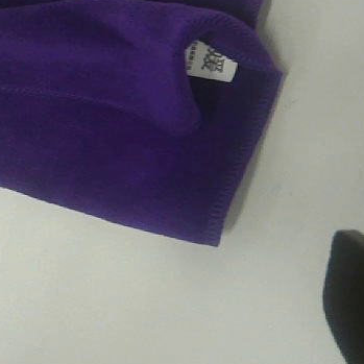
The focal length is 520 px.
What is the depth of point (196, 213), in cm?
26.0
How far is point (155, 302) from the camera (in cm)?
26.9
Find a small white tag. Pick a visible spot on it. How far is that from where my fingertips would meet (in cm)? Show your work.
Where the fingertips would meet: at (126, 271), depth ≈ 12.0 cm
Small white tag: at (210, 62), depth ≈ 25.3 cm
Forward = object depth - fingertip depth = 25.3 - 12.0 = 13.3 cm
Right of the fingertips ≈ 4.1 cm
Down from the fingertips ≈ -6.7 cm
Distance = √(forward² + right² + down²) = √(13.3² + 4.1² + (-6.7)²) = 15.4 cm
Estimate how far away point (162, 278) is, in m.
0.27
